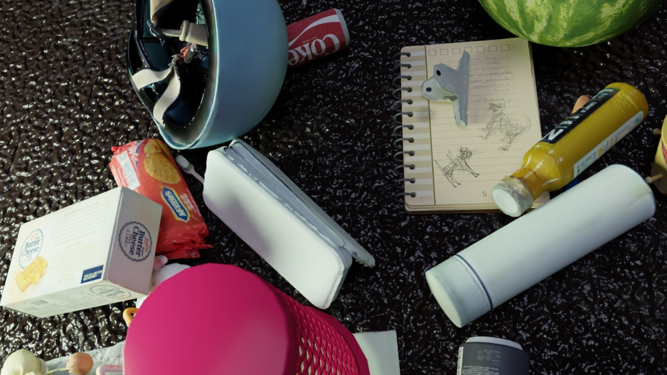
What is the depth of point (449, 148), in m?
0.683
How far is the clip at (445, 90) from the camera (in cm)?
68.9
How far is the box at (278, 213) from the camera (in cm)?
65.8
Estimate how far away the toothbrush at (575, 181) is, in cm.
66.2
